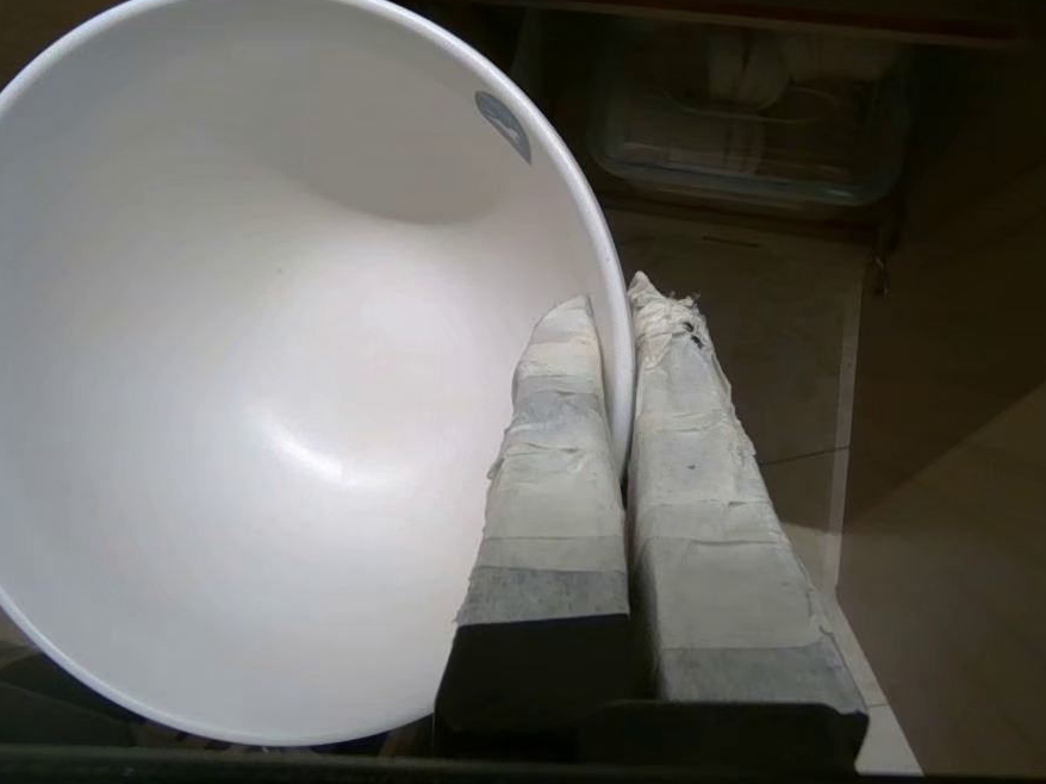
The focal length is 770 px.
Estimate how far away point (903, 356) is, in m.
0.71
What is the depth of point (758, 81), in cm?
75.3
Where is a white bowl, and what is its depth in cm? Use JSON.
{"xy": [240, 355], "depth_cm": 16.5}
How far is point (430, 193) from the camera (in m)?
0.15
